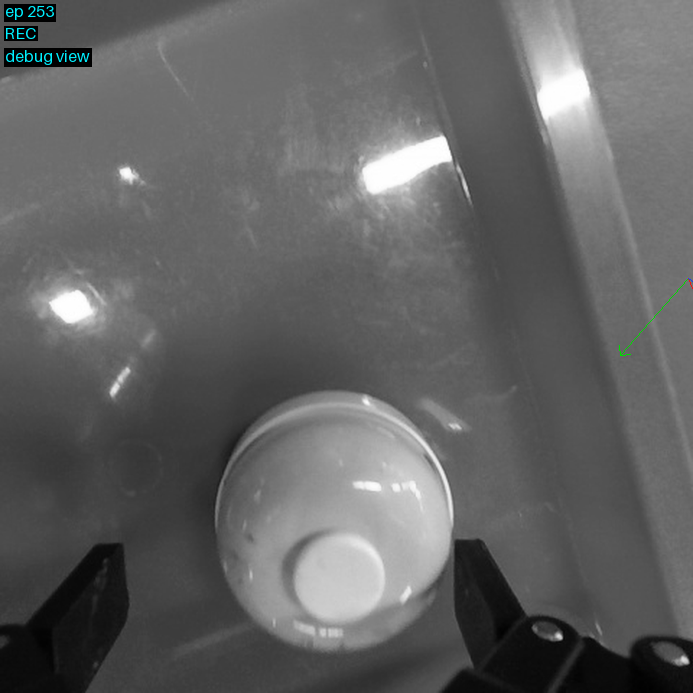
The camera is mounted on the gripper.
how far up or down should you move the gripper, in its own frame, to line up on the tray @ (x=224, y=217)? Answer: up 9.6 centimetres
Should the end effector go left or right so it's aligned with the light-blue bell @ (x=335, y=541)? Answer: right
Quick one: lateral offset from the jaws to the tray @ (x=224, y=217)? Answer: left 1.7 centimetres
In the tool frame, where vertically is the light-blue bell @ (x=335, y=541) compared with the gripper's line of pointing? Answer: up 2.1 centimetres
